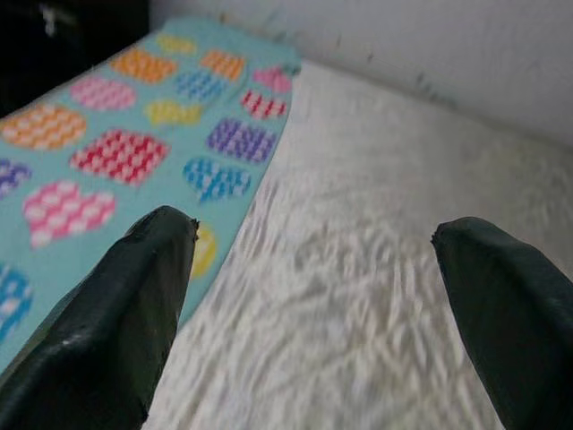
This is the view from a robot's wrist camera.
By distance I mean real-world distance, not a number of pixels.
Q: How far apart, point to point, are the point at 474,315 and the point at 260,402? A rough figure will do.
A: Measured in 3D, the distance from the point at 474,315 to the point at 260,402 is 403mm.
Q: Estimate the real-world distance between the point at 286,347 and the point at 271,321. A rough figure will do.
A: The distance of the point at 286,347 from the point at 271,321 is about 41mm.
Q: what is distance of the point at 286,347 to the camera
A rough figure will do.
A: The z-distance from the camera to the point at 286,347 is 484mm.
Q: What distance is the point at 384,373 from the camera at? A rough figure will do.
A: From the viewpoint of this photo, the point at 384,373 is 489mm away.
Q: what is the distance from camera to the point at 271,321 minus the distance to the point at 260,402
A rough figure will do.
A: How much farther the point at 271,321 is than the point at 260,402 from the camera: 80mm.
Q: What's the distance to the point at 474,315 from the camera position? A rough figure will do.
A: From where the picture was taken, the point at 474,315 is about 84mm away.
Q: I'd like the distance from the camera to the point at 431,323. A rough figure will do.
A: Relative to the camera, the point at 431,323 sits at a depth of 569mm.
